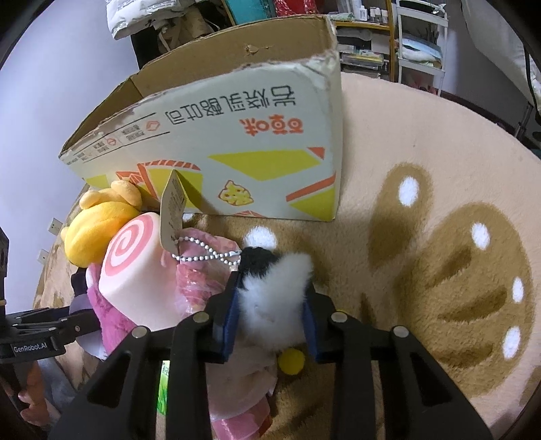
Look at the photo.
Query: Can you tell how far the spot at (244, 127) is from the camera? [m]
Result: 0.080 meters
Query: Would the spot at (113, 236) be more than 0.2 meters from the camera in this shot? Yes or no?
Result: No
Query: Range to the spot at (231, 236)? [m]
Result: 0.161 meters
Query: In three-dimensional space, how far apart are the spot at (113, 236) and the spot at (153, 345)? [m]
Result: 0.114 meters
